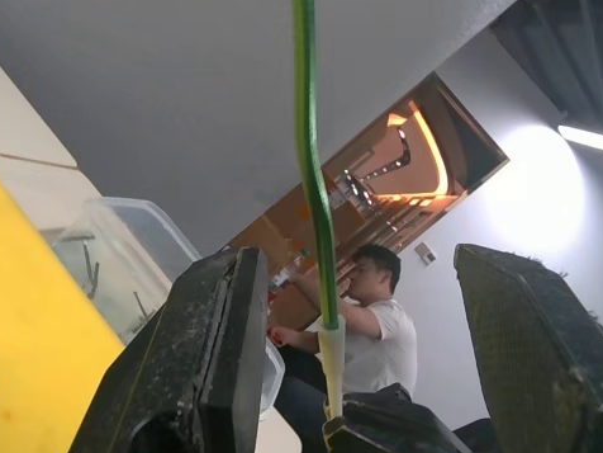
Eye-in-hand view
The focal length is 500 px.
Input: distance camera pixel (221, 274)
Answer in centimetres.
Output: 8cm
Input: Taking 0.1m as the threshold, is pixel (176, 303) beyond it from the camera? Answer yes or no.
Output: no
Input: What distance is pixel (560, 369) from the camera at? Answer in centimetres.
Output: 6cm
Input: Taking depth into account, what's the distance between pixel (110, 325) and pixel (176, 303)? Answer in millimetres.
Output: 321mm
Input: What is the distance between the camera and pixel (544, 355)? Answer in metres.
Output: 0.07m
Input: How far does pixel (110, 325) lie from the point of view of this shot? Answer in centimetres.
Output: 36cm
